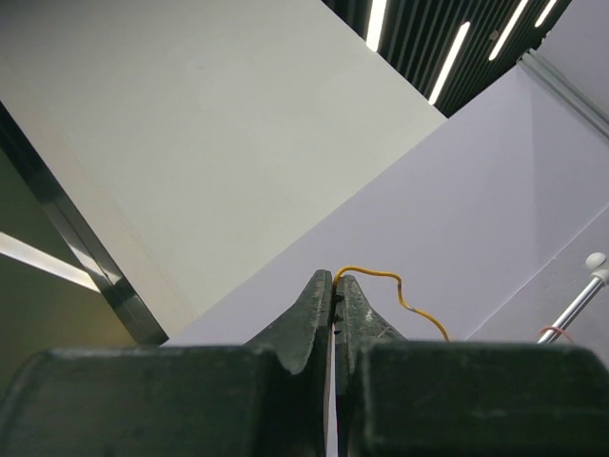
**Question:** How much distance separates the camera from the surface at <599, 184>?
A) 0.809 m
B) 1.725 m
C) 0.380 m
**Answer:** A

**Question:** Give the depth of the surface at <564, 213> relative to the camera.
A) 0.795 m
B) 0.131 m
C) 0.239 m
D) 0.436 m
**Answer:** A

**Question:** Could you check which is nearer to the camera, the surface at <425, 177> or the surface at <220, 59>?
A) the surface at <425, 177>
B) the surface at <220, 59>
**Answer:** A

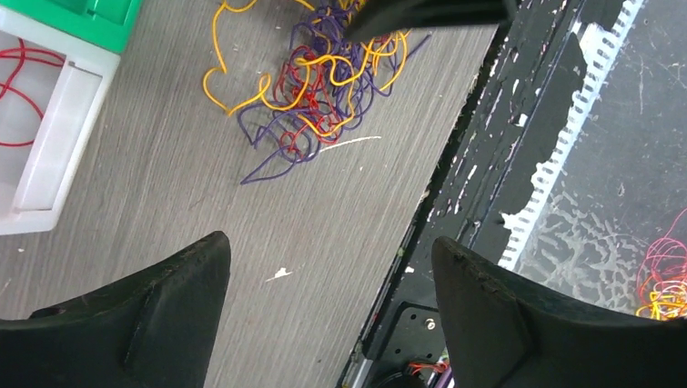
**Question:** How much distance separates the camera from the surface at <392, 126>?
A) 0.335 m
B) 0.219 m
C) 0.513 m
**Answer:** A

**Question:** Give the depth of the surface at <469, 157> relative to the camera.
A) 0.168 m
B) 0.368 m
**Answer:** B

**Question:** Could you check which is nearer to the camera, the surface at <172, 215> or the surface at <429, 150>?
A) the surface at <429, 150>
B) the surface at <172, 215>
**Answer:** B

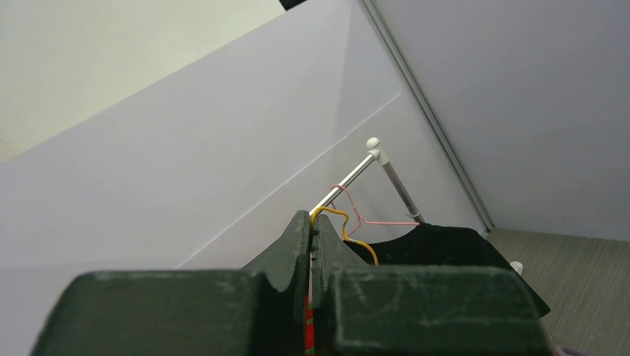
**Question:** How much distance separates the camera from the surface at <545, 89>?
A) 0.192 m
B) 0.377 m
C) 0.098 m
D) 0.742 m
**Answer:** D

**Question:** Give the depth of the surface at <604, 150> relative to the camera.
A) 0.336 m
B) 0.727 m
C) 0.072 m
D) 0.155 m
**Answer:** B

**Question:** Could you check which is nearer to the camera, the surface at <262, 59> or the surface at <507, 223>?
A) the surface at <262, 59>
B) the surface at <507, 223>
**Answer:** A

